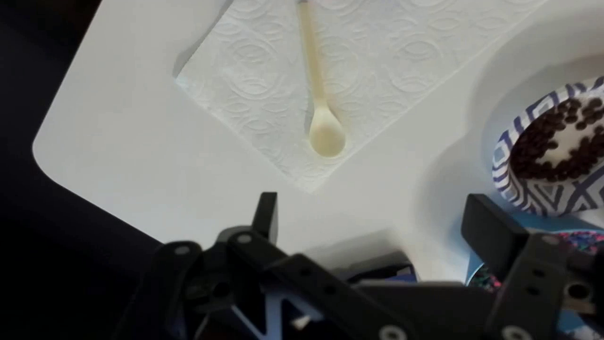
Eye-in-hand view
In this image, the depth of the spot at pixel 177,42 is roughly 12.4 inches.
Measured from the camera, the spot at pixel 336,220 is 16.6 inches away.
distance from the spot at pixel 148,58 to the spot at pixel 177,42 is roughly 1.4 inches
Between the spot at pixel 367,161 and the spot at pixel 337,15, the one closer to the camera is the spot at pixel 337,15.
